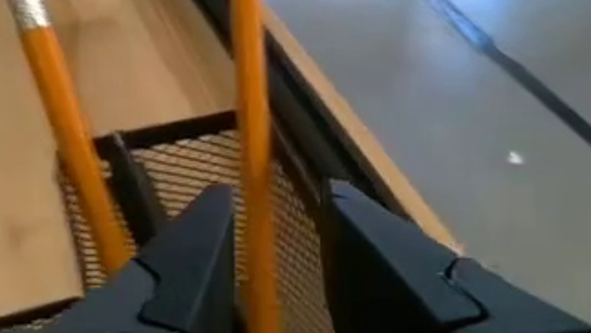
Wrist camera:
Could you estimate how much farther the spot at pixel (549, 4) is from the camera than the orange pencil at (253, 143)? Answer: Approx. 207.6 centimeters.
Does the spot at pixel (321, 96) lie beyond 20 centimeters of the camera? (yes/no) Answer: Yes.
Identify the one closer to the camera: the spot at pixel (26, 222) or the spot at pixel (326, 141). Answer: The spot at pixel (26, 222).
Tell me the distance from the camera to the spot at pixel (365, 178). Answer: Approx. 26.4 centimeters.
